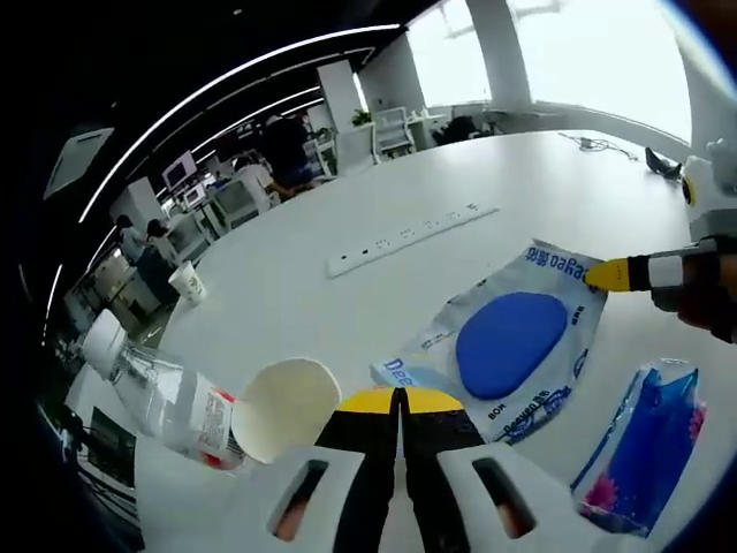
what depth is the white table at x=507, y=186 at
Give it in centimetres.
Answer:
43
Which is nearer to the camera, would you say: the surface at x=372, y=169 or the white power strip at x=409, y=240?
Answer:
white power strip at x=409, y=240
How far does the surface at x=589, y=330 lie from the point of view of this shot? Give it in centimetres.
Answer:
15
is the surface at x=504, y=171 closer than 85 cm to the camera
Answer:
yes
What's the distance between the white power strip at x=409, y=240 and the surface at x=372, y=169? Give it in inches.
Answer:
21
